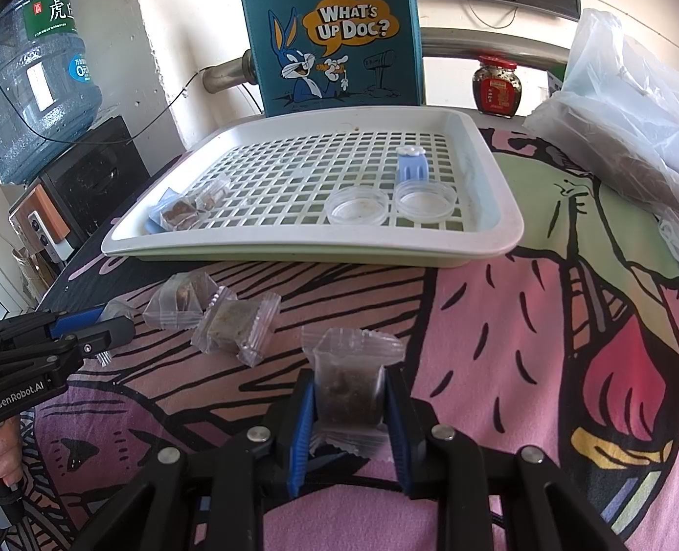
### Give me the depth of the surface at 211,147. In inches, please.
It's about 13.1 in away.

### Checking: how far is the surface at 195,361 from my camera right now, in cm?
14.8 cm, roughly.

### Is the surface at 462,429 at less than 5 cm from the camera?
No

